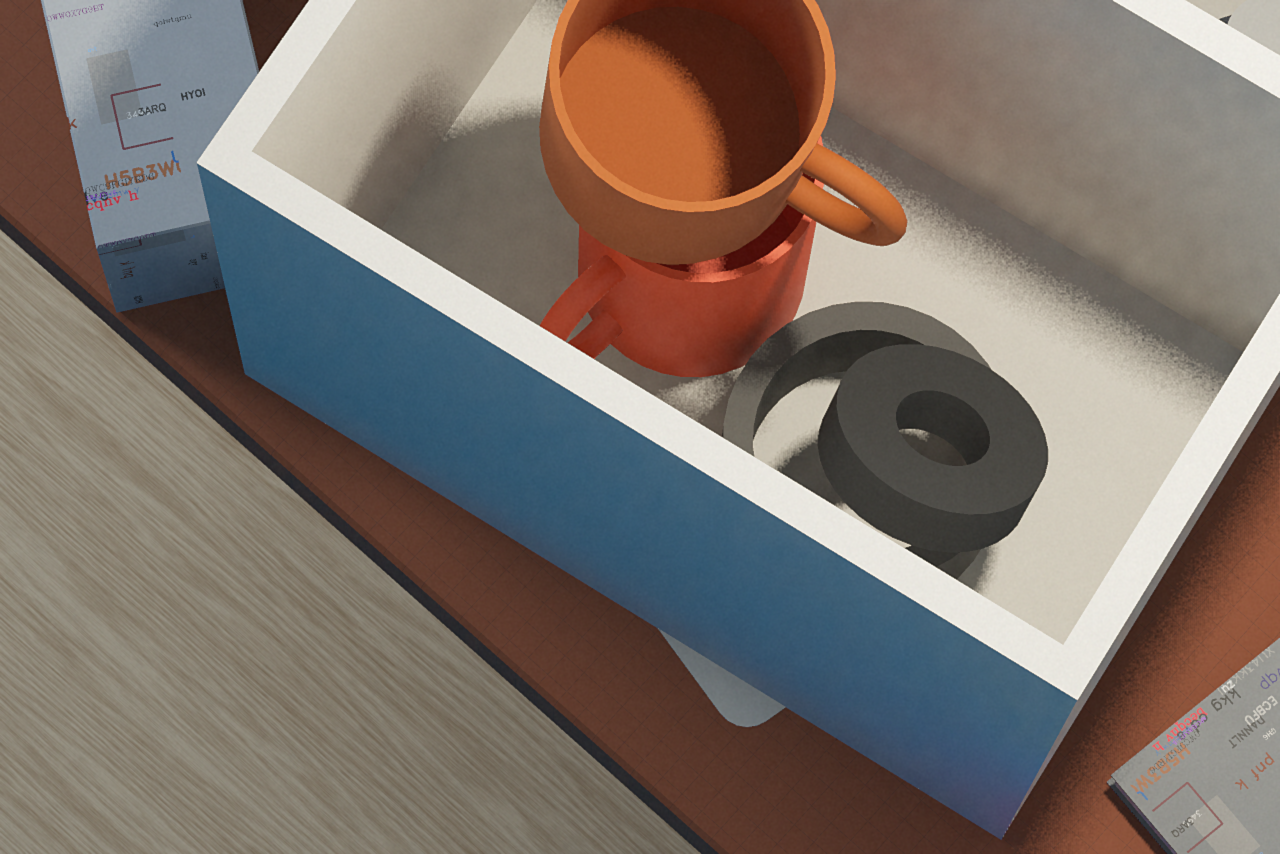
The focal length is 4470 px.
**farther from camera: the spot at pixel (101, 821) than the mug located at (699, 127)? (Y/N)**
Y

**Depth reading at the spot at pixel (1203, 230)?**
4.8 ft

**Which is closer to the camera if you compare the spot at pixel (633, 366) and the spot at pixel (459, 318)?**
the spot at pixel (459, 318)

